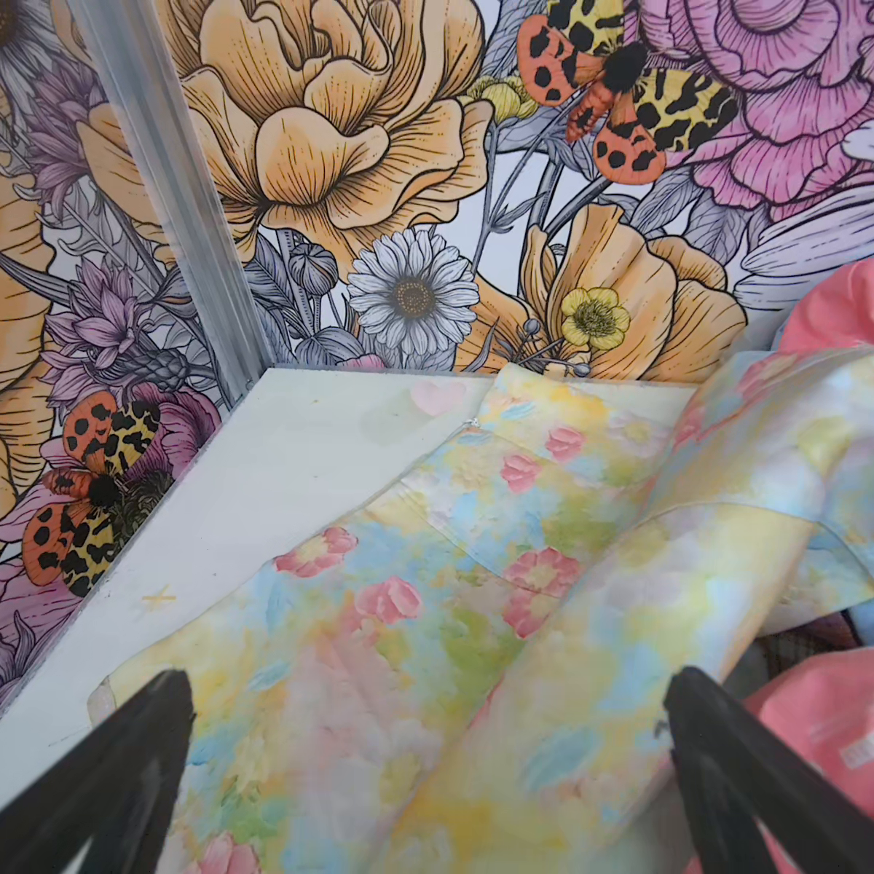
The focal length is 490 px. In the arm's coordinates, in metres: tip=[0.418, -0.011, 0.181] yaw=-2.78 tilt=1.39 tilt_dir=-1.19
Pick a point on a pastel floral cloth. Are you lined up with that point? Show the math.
Pastel floral cloth: pixel (431, 708)
Spot straight below the gripper: (461, 863)
Error right in the image: about -0.014 m
Error up in the image: about 0.064 m
Image right, in the arm's axes = (cos(yaw), sin(yaw)) = (cos(-2.78), sin(-2.78)) = (-0.935, -0.354)
Image up, in the arm's axes = (-sin(yaw), cos(yaw)) = (0.354, -0.935)
Move = error right * image right + error up * image up = -0.014 * (-0.935, -0.354) + 0.064 * (0.354, -0.935) = (0.036, -0.055) m
Target = tip + move = (0.418, -0.011) + (0.036, -0.055) = (0.454, -0.066) m
Length of the move = sqrt(0.036^2 + (-0.055)^2) = 0.066 m
Lined up (within 0.02 m)? 0.066 >= 0.02, so no
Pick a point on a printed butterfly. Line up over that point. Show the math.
Printed butterfly: pixel (664, 111)
Spot straight below the gripper: (461, 863)
Error right in the image: about 0.171 m
Error up in the image: about 0.346 m
Image right, in the arm's axes = (cos(yaw), sin(yaw)) = (cos(-2.78), sin(-2.78)) = (-0.935, -0.354)
Image up, in the arm's axes = (-sin(yaw), cos(yaw)) = (0.354, -0.935)
Move = error right * image right + error up * image up = 0.171 * (-0.935, -0.354) + 0.346 * (0.354, -0.935) = (-0.037, -0.384) m
Target = tip + move = (0.418, -0.011) + (-0.037, -0.384) = (0.381, -0.395) m
Length of the move = sqrt((-0.037)^2 + (-0.384)^2) = 0.386 m
Already lined up (within 0.02 m)? 0.386 >= 0.02, so no
